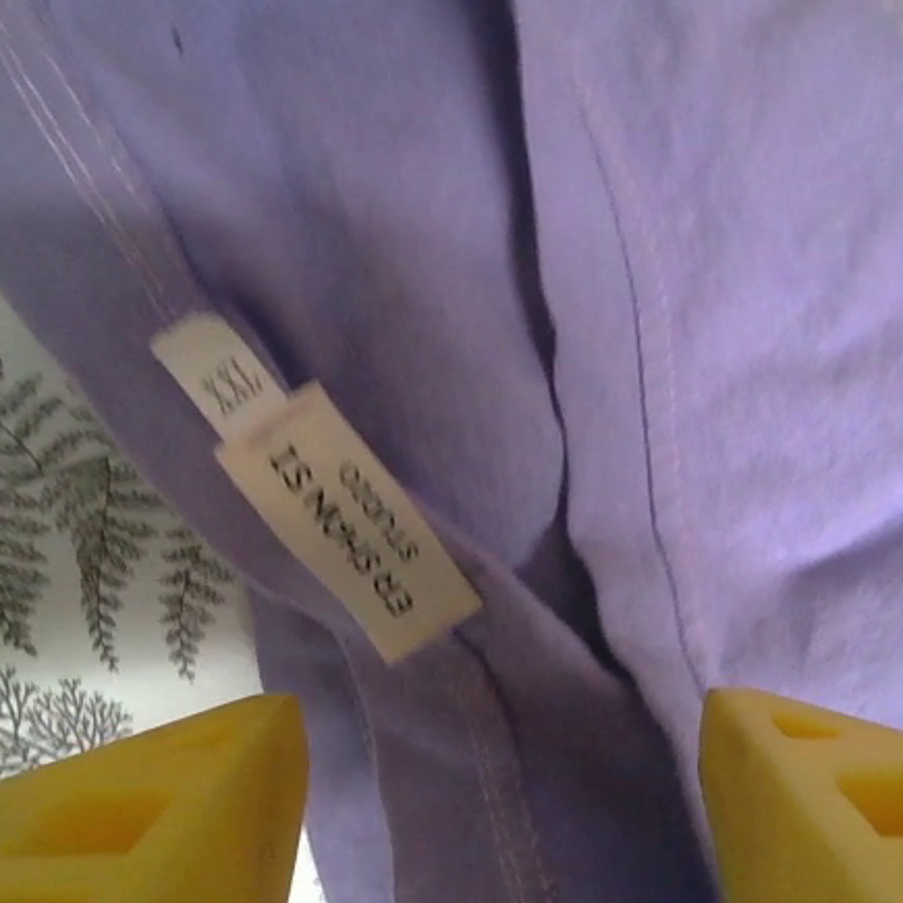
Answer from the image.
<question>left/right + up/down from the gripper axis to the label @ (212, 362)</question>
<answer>38 millimetres to the left; 34 millimetres up.</answer>
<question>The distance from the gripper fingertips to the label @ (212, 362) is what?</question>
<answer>59 millimetres.</answer>
